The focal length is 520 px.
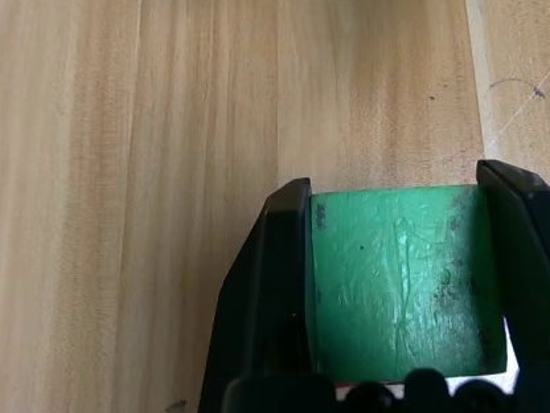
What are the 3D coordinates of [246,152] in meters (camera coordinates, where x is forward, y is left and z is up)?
(0.207, 0.011, 0.021)

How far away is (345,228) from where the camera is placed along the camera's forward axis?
0.390 feet

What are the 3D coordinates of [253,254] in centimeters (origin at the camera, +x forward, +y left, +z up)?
(10.0, 0.4, -0.9)

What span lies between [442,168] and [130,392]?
14.0 cm

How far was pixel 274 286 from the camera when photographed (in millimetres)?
91

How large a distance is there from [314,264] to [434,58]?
0.422 feet

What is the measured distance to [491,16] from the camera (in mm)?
208

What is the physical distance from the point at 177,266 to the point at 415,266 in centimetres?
10.8

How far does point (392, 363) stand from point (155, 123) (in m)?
0.14

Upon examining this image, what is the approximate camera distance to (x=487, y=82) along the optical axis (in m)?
0.20

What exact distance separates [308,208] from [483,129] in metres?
0.12

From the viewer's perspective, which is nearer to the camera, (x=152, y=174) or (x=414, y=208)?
(x=414, y=208)

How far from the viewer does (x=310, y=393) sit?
0.208 feet

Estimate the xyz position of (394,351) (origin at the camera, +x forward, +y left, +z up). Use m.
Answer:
(0.112, -0.026, -0.031)

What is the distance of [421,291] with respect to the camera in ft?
0.37

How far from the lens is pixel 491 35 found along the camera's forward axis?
0.21m

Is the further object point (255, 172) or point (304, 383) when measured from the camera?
point (255, 172)

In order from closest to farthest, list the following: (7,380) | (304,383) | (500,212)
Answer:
(304,383)
(500,212)
(7,380)

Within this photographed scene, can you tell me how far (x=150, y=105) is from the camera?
0.699ft

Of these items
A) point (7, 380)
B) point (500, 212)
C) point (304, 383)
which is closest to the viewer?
point (304, 383)

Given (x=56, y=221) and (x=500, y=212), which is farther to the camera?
(x=56, y=221)

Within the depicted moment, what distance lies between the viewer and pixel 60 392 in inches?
7.60

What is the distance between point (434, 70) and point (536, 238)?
132 mm
